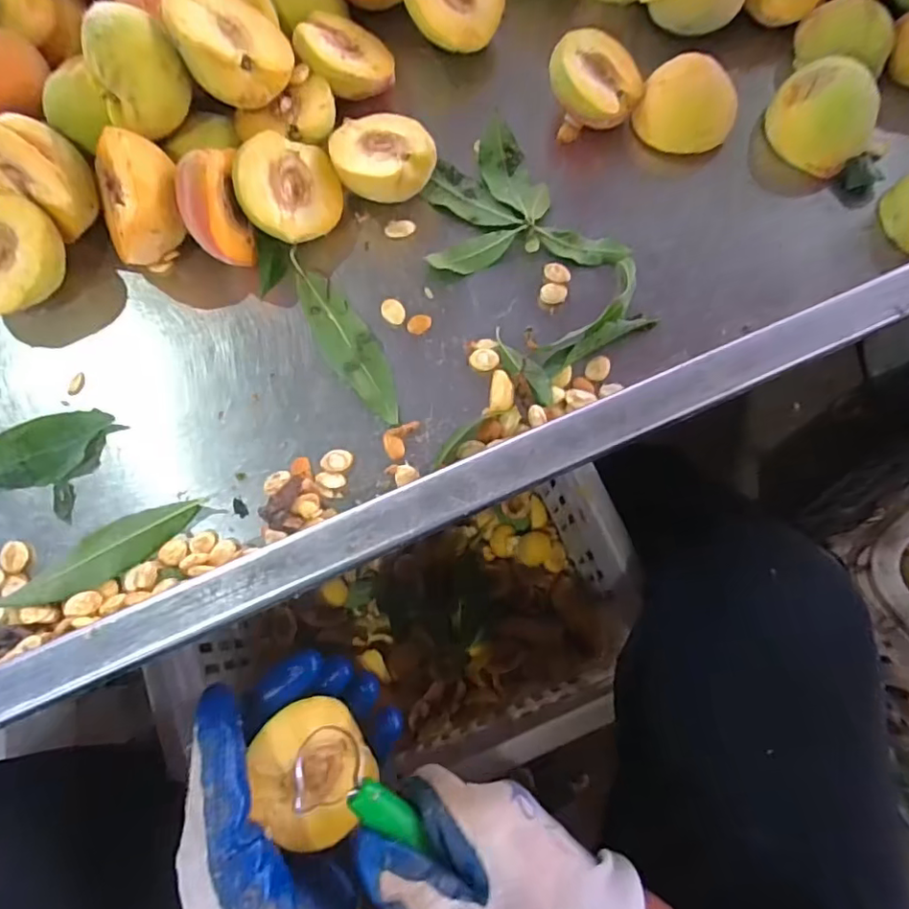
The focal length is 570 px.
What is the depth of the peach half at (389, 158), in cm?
33.8
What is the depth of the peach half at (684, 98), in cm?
35.0
